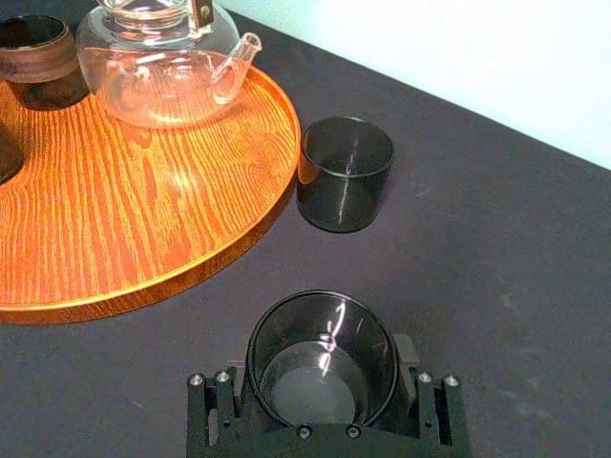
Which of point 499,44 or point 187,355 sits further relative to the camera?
point 499,44

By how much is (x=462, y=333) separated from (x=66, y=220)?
28.4cm

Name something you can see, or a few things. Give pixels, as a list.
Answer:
- glass (324,339)

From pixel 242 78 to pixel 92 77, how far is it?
128mm

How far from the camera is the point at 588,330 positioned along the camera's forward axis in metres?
0.24

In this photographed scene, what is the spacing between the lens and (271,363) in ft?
0.62

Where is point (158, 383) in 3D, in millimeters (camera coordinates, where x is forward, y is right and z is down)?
(206, -83, 82)

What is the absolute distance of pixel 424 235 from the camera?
283 mm

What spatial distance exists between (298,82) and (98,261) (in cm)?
28.1

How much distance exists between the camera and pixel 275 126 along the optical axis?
357mm

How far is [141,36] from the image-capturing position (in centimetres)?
29.2

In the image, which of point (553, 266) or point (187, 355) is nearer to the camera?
point (187, 355)

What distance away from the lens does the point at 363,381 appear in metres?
0.19

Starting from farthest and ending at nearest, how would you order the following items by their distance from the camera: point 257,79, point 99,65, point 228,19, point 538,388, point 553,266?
point 257,79 > point 228,19 > point 99,65 > point 553,266 > point 538,388

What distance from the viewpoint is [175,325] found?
0.747ft

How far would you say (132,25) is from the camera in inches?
11.45

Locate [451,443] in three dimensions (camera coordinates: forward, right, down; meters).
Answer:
(0.134, 0.052, 0.075)
